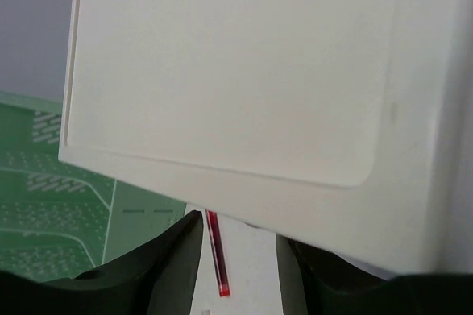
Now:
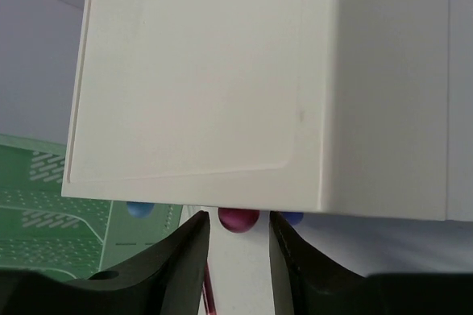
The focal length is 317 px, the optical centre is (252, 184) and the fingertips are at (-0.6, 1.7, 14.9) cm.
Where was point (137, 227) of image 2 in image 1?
[145, 195]
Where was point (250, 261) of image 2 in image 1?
[267, 234]
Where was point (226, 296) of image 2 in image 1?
[240, 268]
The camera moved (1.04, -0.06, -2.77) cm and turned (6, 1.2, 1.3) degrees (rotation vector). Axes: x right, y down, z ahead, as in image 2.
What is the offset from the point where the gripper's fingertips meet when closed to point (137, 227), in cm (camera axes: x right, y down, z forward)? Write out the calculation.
In image 1: (145, 195)
Lens distortion: small
Corrected for the turn = (145, 195) rotated by (-6, -1.2, -1.3) degrees = (137, 231)
Disparity in y = 231 - 227 = 4 px, too small to triangulate
Estimated depth ≈ 37.8 cm
Right of the camera = (x - centre x) * depth / focal length = (137 - 252) * 37.8 / 317 = -13.7 cm
Down from the camera = (y - centre y) * depth / focal length = (227 - 184) * 37.8 / 317 = 5.1 cm
From the fingertips = (right, down, depth) - fingertips = (-13.7, 5.1, 37.8) - (-0.6, 1.7, 14.9) = (-13.1, 3.4, 22.9) cm
If I closed now, would that point be between the fingertips? no
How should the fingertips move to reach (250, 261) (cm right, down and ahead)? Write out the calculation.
In image 1: (267, 234)
Lens distortion: small
Corrected for the turn = (267, 234) rotated by (-6, -1.2, -1.3) degrees = (262, 268)
Disparity in x = 262 - 250 = 12 px
Pixels from centre = 262 - 252 = 10 px
Depth = (focal length * move right - pixels from centre * move ahead) / disparity = (317 * 1.04 - 10 * (-2.77)) / 12 = (329.68 - (-27.7)) / 12 = 357.38 / 12 = 29.8 cm
Right of the camera = (x - centre x) * depth / focal length = (250 - 252) * 29.8 / 317 = -0.2 cm
Down from the camera = (y - centre y) * depth / focal length = (261 - 184) * 29.8 / 317 = 7.2 cm
From the fingertips = (right, down, depth) - fingertips = (-0.2, 7.2, 29.8) - (-0.6, 1.7, 14.9) = (0.4, 5.5, 14.9) cm
If I closed now, would that point be between the fingertips? no
